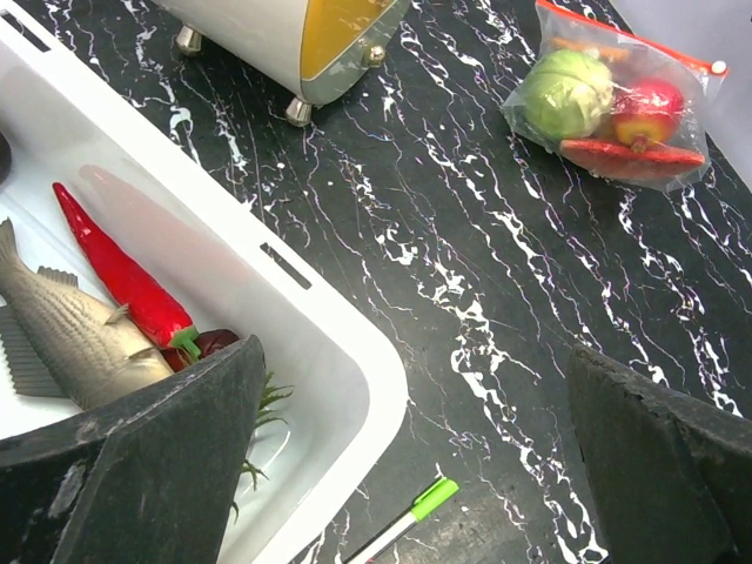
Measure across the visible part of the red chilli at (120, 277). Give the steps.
Real span ≈ 2.7 cm
Edges: (107, 289), (137, 263)
Span in the image = √((137 - 107)² + (289 - 263)²) = 40 px
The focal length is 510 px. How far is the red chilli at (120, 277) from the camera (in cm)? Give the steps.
Distance from the camera = focal length · real span / span in the image = 510 · 2.7 / 40 = 34.4 cm
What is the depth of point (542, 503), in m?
0.432
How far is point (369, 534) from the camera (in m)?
0.380
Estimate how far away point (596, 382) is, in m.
0.120
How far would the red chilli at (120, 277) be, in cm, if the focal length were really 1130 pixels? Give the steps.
Distance from the camera = focal length · real span / span in the image = 1130 · 2.7 / 40 = 76.3 cm
